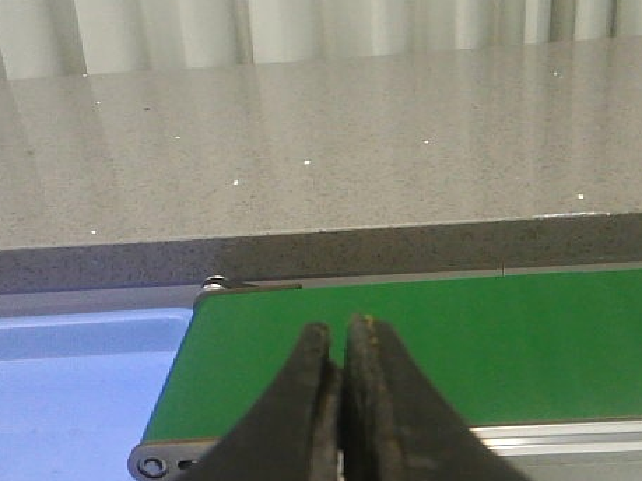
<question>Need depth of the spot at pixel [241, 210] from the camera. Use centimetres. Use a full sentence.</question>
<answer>The distance from the camera to the spot at pixel [241, 210] is 58.5 cm.</answer>
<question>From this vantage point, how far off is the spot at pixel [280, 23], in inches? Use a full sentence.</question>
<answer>The range from the camera to the spot at pixel [280, 23] is 43.5 in.</answer>
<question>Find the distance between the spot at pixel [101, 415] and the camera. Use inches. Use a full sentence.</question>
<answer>From where the picture was taken, the spot at pixel [101, 415] is about 20.1 in away.</answer>
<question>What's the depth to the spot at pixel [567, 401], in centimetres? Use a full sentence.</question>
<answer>The z-distance from the camera to the spot at pixel [567, 401] is 37.0 cm.</answer>
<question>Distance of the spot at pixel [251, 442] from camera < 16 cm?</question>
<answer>Yes</answer>
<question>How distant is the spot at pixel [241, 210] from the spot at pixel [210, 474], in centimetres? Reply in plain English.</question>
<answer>Straight-line distance, the spot at pixel [210, 474] to the spot at pixel [241, 210]: 52.0 cm.</answer>
